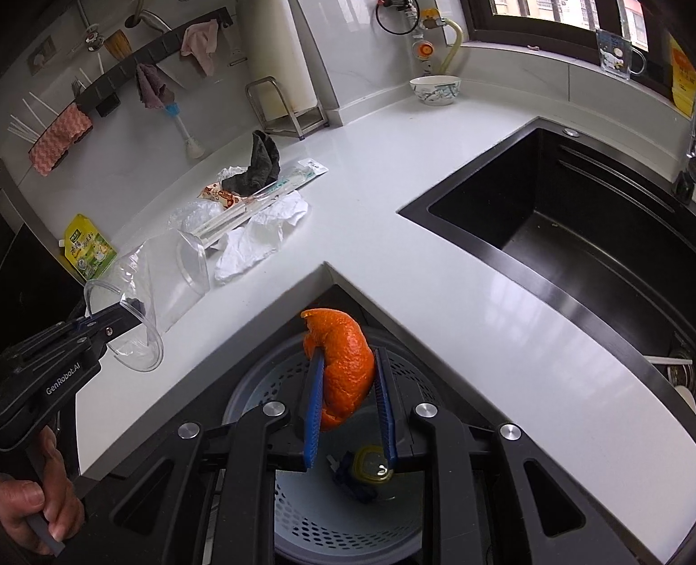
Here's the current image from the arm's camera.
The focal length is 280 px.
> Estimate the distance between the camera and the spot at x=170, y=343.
272 millimeters.
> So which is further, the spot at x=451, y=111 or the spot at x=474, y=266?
The spot at x=451, y=111.
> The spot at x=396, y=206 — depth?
302 millimeters.
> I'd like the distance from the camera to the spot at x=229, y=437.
64 millimeters.
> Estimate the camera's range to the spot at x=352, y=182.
364 millimeters.
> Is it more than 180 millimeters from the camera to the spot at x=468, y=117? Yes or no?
Yes.
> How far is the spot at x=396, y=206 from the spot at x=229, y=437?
285 millimeters.
